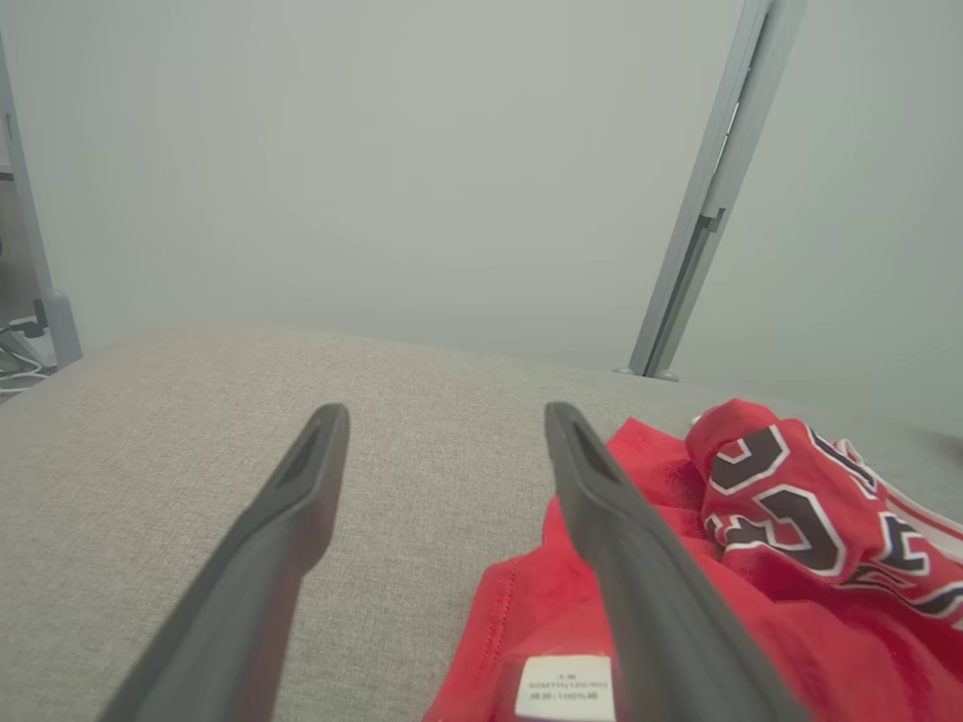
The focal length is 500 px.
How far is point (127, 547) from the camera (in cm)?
22.8
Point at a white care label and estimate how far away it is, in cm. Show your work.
Pixel: (564, 688)
Opposite edges: (519, 688), (611, 688)
Span in the image = 611 - 519 = 92 px
Actual span: about 2.6 cm
Depth = focal length * actual span / span in the image = 500 * 2.6 / 92 = 14.1 cm
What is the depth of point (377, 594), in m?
0.220
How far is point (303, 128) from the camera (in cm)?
67.1
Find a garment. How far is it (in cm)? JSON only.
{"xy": [912, 625], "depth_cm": 19.4}
